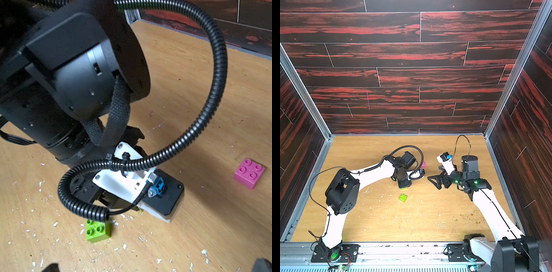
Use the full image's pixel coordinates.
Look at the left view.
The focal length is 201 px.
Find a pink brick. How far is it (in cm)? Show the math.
Pixel: (249, 173)
Edges: (242, 184), (255, 162)
Size in the image = sqrt((255 - 242)**2 + (184 - 162)**2) = 26 px
Actual size ~ 3.6 cm
Distance = focal length * actual size / size in the image = 201 * 3.6 / 26 = 27.8 cm
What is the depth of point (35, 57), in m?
0.134
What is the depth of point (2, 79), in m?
0.134
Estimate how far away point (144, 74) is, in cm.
16.1
